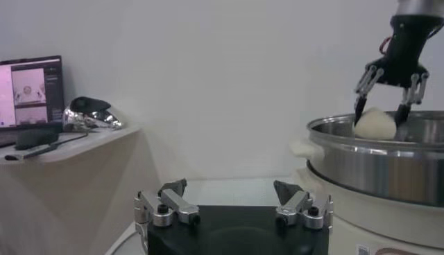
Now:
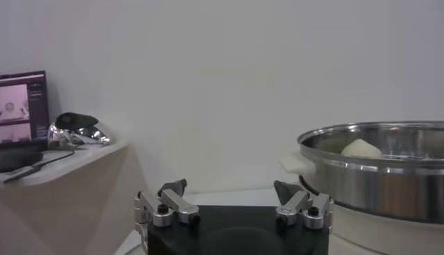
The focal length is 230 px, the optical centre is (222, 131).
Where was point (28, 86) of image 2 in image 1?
[45, 70]
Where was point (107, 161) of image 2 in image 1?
[119, 145]
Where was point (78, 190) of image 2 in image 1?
[90, 172]
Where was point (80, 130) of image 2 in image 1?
[94, 114]
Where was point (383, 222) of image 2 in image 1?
[391, 205]
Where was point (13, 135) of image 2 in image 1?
[30, 117]
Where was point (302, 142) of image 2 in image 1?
[312, 128]
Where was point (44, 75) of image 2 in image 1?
[59, 59]
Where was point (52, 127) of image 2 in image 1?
[67, 111]
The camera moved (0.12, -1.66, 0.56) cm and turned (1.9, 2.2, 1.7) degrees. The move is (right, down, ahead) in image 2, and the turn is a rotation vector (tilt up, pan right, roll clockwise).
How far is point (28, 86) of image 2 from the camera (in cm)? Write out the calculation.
Match in image 1: (45, 70)
Lens distortion: small
Corrected for the turn = (45, 70) rotated by (-1.9, -2.2, -1.7) degrees = (30, 82)
Shift in y = 82 − 86 = -4 px, too small to triangulate
Depth by eye ≈ 79.3 cm
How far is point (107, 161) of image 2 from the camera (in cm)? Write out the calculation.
Match in image 1: (119, 145)
Lens distortion: small
Corrected for the turn = (119, 145) rotated by (-1.9, -2.2, -1.7) degrees = (108, 156)
Shift in y = 156 − 161 = -5 px, too small to triangulate
Depth by eye ≈ 81.7 cm
